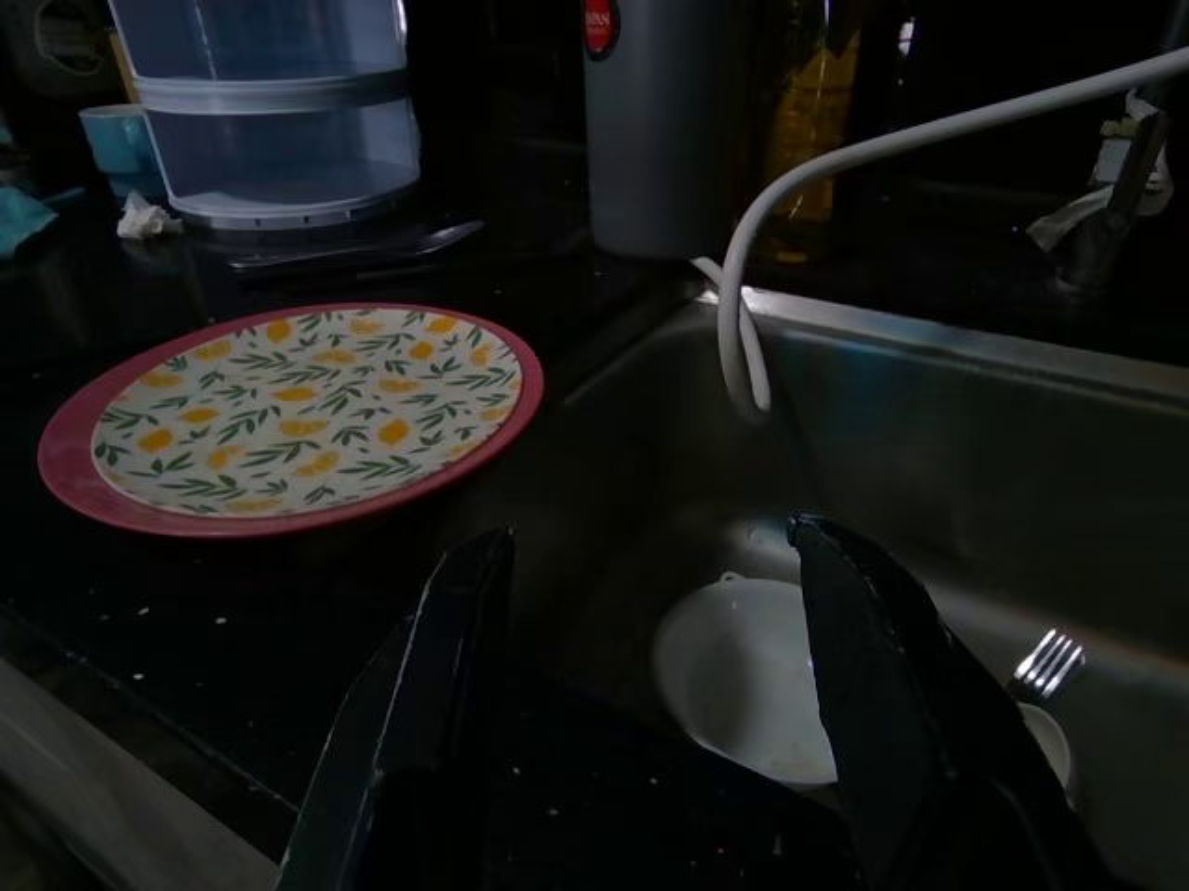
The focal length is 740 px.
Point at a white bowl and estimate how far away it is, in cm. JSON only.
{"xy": [753, 676], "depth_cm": 48.0}
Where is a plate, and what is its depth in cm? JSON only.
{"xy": [298, 411], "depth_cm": 34.1}
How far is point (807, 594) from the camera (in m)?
0.108
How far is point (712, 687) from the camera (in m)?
0.470
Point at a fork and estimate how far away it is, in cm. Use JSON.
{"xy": [1046, 661], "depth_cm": 47.0}
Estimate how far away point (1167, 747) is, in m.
0.431
